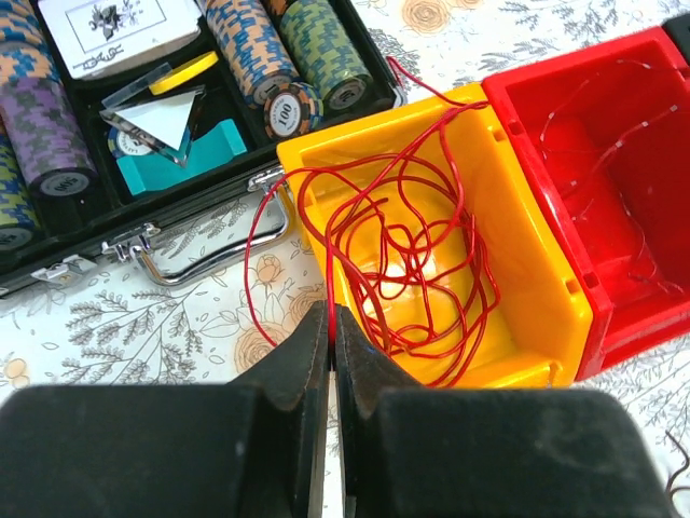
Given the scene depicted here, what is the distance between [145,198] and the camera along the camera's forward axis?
0.248m

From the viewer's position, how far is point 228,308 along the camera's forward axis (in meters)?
0.279

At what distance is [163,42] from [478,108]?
21.5 centimetres

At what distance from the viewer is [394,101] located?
27.7 cm

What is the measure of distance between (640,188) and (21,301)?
1.389ft

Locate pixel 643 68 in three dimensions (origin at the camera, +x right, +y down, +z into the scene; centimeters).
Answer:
(18.8, -11.9, 25.6)

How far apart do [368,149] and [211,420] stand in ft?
0.728

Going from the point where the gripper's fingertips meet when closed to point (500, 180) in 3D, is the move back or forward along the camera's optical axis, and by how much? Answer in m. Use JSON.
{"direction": "forward", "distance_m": 0.079}

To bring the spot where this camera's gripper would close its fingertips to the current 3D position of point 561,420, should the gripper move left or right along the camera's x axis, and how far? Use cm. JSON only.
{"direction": "right", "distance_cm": 1.9}

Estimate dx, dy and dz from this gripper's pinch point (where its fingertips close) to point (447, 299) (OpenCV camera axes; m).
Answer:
(0.076, 0.006, 0.133)

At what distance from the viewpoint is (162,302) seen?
278 millimetres

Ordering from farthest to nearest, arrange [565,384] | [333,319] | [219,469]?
[565,384] > [333,319] > [219,469]

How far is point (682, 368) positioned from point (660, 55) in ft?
0.664

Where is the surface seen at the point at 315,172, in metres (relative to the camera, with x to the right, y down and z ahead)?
(-0.011, -0.047, 0.219)

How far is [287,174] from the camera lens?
0.710 feet

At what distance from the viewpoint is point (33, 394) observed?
34mm

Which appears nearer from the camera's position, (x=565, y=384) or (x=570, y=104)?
(x=565, y=384)

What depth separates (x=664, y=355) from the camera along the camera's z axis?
285 millimetres

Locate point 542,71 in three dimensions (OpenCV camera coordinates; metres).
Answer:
(0.116, -0.108, 0.236)

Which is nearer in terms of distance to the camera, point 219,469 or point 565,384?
point 219,469

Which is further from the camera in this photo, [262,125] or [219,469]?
[262,125]

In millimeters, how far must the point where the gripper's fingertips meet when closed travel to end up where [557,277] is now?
130

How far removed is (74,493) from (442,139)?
0.227m

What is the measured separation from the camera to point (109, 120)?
27.7 cm

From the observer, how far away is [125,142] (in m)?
0.280

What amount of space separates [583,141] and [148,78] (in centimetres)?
30.9

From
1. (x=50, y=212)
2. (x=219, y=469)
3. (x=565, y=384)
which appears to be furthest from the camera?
(x=50, y=212)
